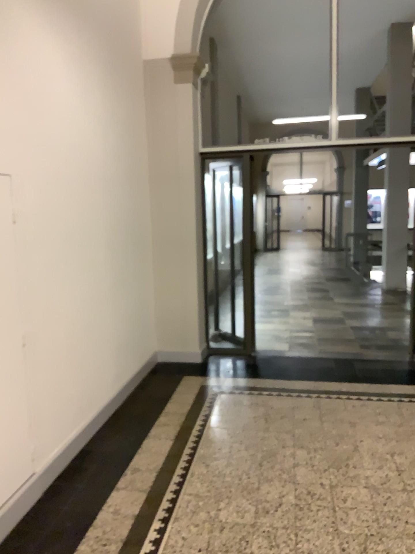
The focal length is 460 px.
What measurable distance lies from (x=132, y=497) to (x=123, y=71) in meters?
3.32

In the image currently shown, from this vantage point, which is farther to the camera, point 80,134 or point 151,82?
point 151,82

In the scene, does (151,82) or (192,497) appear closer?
(192,497)

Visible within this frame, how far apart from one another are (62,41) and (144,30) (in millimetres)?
1827

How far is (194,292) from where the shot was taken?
15.3ft

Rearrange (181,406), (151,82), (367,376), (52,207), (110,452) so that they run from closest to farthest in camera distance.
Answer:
(52,207), (110,452), (181,406), (367,376), (151,82)

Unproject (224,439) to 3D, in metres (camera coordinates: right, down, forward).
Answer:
(0.12, 1.14, 3.14)

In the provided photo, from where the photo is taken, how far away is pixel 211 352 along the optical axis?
193 inches

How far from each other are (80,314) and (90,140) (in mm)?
1237

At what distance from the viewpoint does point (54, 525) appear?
232 centimetres

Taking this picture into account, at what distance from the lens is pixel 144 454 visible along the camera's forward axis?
296 cm

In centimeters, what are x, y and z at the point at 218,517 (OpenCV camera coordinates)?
(6, 124, 235)

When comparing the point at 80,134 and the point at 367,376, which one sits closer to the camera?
the point at 80,134

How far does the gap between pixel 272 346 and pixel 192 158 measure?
6.87 feet

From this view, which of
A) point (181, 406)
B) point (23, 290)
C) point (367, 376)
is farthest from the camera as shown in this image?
point (367, 376)

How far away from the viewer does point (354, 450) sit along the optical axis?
117 inches

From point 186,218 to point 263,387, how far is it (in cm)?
177

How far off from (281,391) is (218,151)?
96.3 inches

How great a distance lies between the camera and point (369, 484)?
2.60 m

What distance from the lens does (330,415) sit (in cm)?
346

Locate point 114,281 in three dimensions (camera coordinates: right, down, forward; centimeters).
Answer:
(-76, 9, 383)

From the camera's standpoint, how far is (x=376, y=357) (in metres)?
4.64

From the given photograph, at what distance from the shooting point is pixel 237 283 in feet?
16.3
